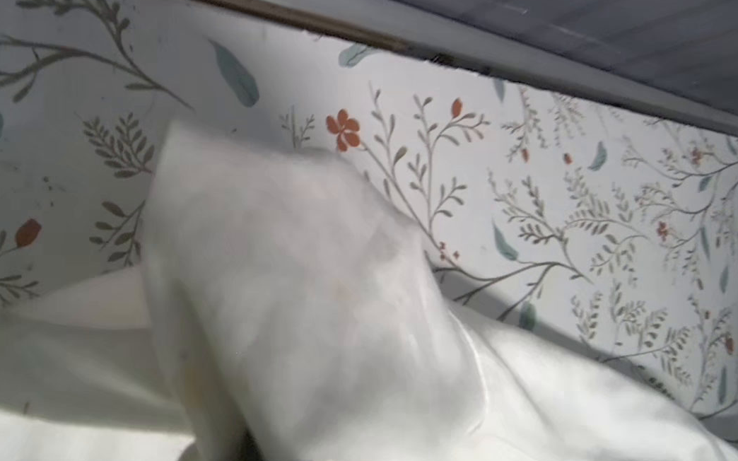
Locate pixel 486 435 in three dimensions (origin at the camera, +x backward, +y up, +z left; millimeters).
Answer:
(-265, -94, -54)

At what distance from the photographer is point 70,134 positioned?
0.143 meters

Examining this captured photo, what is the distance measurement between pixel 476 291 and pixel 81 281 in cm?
19.6

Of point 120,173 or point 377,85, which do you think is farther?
point 377,85

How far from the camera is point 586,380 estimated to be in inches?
12.11

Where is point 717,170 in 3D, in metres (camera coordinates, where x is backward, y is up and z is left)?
(-0.486, 0.054, -0.295)

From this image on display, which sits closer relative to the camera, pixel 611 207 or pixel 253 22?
pixel 253 22

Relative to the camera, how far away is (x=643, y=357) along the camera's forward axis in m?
0.381

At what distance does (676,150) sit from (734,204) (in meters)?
0.109

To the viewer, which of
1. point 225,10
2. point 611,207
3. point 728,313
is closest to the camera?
point 225,10

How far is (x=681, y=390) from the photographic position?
0.412m

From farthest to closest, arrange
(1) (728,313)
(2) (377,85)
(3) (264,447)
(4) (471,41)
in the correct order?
(1) (728,313)
(4) (471,41)
(2) (377,85)
(3) (264,447)

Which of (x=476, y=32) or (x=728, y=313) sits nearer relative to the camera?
(x=476, y=32)

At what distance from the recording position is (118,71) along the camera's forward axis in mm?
153

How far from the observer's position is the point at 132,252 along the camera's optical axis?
156 millimetres

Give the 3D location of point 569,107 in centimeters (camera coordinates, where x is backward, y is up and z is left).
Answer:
(-34.3, 7.8, -12.7)

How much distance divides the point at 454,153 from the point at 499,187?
0.039 metres

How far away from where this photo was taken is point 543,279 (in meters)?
0.313

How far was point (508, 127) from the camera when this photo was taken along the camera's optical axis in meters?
0.300

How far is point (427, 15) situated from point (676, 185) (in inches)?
10.41

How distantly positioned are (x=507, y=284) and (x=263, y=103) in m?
0.171

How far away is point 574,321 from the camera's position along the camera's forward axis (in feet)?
1.084

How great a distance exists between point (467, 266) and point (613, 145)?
0.579 ft
